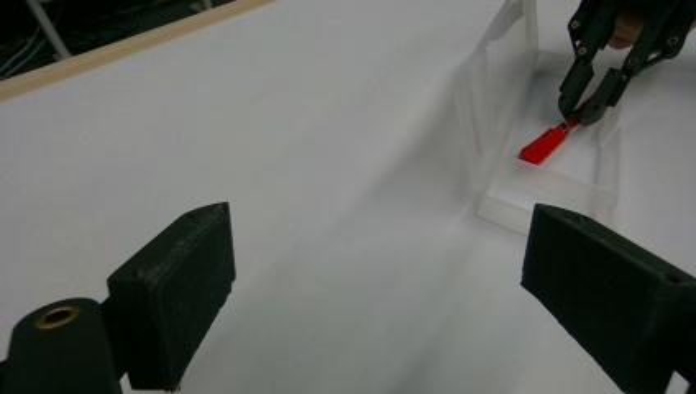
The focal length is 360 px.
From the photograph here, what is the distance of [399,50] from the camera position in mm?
370

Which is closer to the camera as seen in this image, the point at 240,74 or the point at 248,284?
the point at 248,284

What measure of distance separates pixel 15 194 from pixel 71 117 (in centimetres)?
8.5

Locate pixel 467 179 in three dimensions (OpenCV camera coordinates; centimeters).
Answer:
(8.3, -1.2, 24.8)

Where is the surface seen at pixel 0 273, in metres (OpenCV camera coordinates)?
(-0.193, 0.042, 0.197)

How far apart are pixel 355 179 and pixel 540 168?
131 millimetres

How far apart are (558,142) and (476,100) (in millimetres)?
104

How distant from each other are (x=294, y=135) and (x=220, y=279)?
202mm

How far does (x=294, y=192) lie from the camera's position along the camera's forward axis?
0.238 meters

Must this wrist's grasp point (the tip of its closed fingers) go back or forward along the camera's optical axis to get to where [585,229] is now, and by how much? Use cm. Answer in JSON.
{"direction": "back", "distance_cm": 3.2}

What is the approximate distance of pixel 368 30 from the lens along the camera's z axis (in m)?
0.401

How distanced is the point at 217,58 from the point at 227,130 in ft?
0.393

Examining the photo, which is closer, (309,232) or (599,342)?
(599,342)

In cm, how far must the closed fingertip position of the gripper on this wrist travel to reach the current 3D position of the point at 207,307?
5.6

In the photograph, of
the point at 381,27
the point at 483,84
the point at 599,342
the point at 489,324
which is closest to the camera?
the point at 599,342

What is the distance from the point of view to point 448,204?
232 millimetres

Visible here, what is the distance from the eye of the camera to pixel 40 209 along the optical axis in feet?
0.747

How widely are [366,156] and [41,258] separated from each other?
0.209 meters

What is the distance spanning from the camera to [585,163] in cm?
25.9

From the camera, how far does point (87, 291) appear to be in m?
0.190

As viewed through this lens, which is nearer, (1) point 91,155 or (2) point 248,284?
(2) point 248,284

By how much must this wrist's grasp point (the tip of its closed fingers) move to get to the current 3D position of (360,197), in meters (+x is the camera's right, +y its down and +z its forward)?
(-0.002, -0.007, 0.122)

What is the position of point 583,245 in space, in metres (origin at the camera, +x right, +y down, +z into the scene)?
(0.053, 0.011, 0.080)

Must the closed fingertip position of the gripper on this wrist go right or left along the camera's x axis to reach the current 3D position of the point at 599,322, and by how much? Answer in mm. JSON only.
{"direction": "right", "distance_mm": 45}

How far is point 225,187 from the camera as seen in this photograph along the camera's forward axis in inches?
9.47

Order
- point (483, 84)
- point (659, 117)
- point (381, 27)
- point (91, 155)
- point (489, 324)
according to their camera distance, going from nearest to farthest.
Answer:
point (489, 324) → point (483, 84) → point (91, 155) → point (659, 117) → point (381, 27)

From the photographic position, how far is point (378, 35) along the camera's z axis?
0.393m
